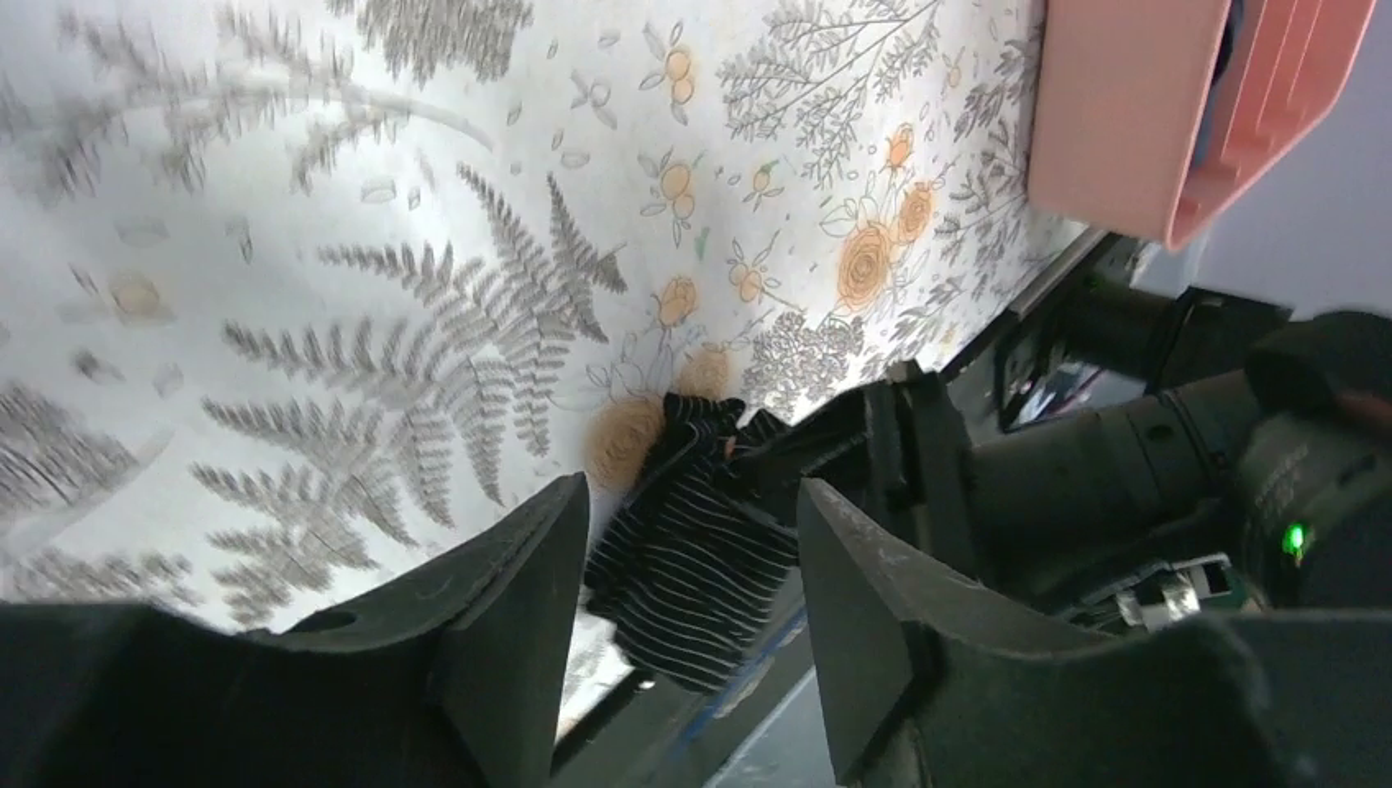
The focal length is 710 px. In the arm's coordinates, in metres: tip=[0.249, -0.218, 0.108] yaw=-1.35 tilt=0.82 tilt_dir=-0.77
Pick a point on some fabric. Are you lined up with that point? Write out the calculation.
Fabric: pixel (688, 565)
Going straight down, the gripper lands at: (472, 353)
Error right in the image ≈ 0.056 m
Error up in the image ≈ -0.092 m
Image right, in the arm's axes = (cos(yaw), sin(yaw)) = (cos(-1.35), sin(-1.35)) = (0.219, -0.976)
Image up, in the arm's axes = (-sin(yaw), cos(yaw)) = (0.976, 0.219)
Move = error right · image right + error up · image up = 0.056 · (0.219, -0.976) + (-0.092) · (0.976, 0.219) = (-0.078, -0.075) m
Goal = tip + move = (0.249, -0.218) + (-0.078, -0.075) = (0.171, -0.293) m
Distance to move = √((-0.078)² + (-0.075)²) = 0.108 m
Lined up (within 0.02 m)? 0.108 ≥ 0.02, so no
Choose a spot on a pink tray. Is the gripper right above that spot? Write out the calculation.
Pink tray: pixel (1128, 48)
Going straight down, the gripper lands at: (472, 353)
Error right in the image ≈ 0.325 m
Error up in the image ≈ 0.086 m
Image right, in the arm's axes = (cos(yaw), sin(yaw)) = (cos(-1.35), sin(-1.35)) = (0.219, -0.976)
Image up, in the arm's axes = (-sin(yaw), cos(yaw)) = (0.976, 0.219)
Move = error right · image right + error up · image up = 0.325 · (0.219, -0.976) + 0.086 · (0.976, 0.219) = (0.155, -0.298) m
Goal = tip + move = (0.249, -0.218) + (0.155, -0.298) = (0.404, -0.516) m
Distance to move = √(0.155² + (-0.298)²) = 0.336 m
Lined up (within 0.02 m)? 0.336 ≥ 0.02, so no
